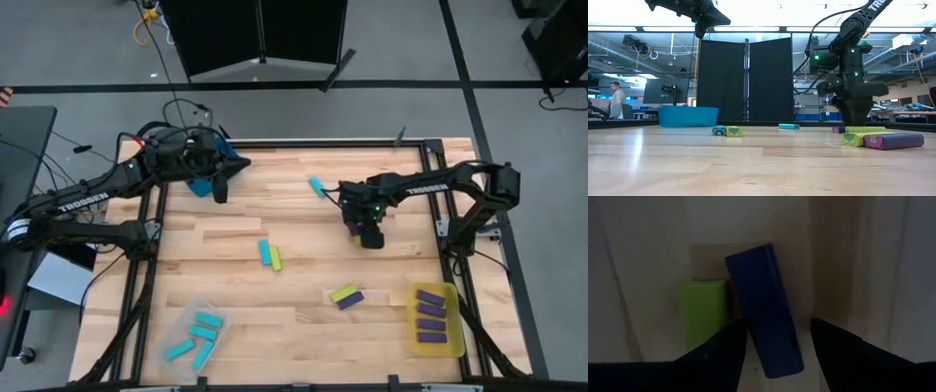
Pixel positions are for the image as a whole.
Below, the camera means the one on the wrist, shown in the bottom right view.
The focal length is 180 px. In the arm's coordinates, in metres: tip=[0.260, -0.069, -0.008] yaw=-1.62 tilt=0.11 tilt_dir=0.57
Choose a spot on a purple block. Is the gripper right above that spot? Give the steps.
Purple block: pixel (763, 307)
Going straight down, the gripper lands at: (780, 325)
Gap right in the picture ≈ -0.010 m
Gap up in the picture ≈ 0.015 m
Picture right, in the arm's axes = (cos(yaw), sin(yaw)) = (cos(-1.62), sin(-1.62)) = (-0.049, -0.999)
Picture up, in the arm's axes = (-sin(yaw), cos(yaw)) = (0.999, -0.049)
Move = gap right × picture right + gap up × picture up = -0.010 × (-0.049, -0.999) + 0.015 × (0.999, -0.049) = (0.015, 0.009) m
Goal = tip + move = (0.260, -0.069) + (0.015, 0.009) = (0.275, -0.060) m
Distance to move = √(0.015² + 0.009²) = 0.017 m
Lined up (within 0.02 m)? 0.017 < 0.02, so yes
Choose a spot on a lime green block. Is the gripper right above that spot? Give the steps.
Lime green block: pixel (702, 313)
Going straight down, the gripper lands at: (780, 325)
Gap right in the picture ≈ -0.043 m
Gap up in the picture ≈ 0.012 m
Picture right, in the arm's axes = (cos(yaw), sin(yaw)) = (cos(-1.62), sin(-1.62)) = (-0.049, -0.999)
Picture up, in the arm's axes = (-sin(yaw), cos(yaw)) = (0.999, -0.049)
Move = gap right × picture right + gap up × picture up = -0.043 × (-0.049, -0.999) + 0.012 × (0.999, -0.049) = (0.014, 0.042) m
Goal = tip + move = (0.260, -0.069) + (0.014, 0.042) = (0.274, -0.027) m
Distance to move = √(0.014² + 0.042²) = 0.044 m
Lined up (within 0.02 m)? 0.044 ≥ 0.02, so no
